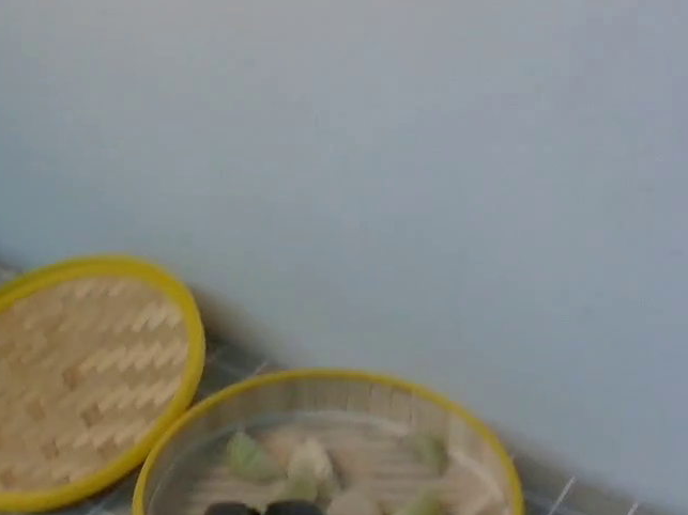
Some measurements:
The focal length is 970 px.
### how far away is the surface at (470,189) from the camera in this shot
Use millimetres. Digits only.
713

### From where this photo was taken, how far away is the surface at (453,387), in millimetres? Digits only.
806

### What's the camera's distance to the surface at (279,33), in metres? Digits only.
0.739

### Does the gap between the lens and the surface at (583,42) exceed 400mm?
Yes

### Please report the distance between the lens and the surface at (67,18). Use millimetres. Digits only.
851

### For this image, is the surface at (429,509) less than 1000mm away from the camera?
Yes

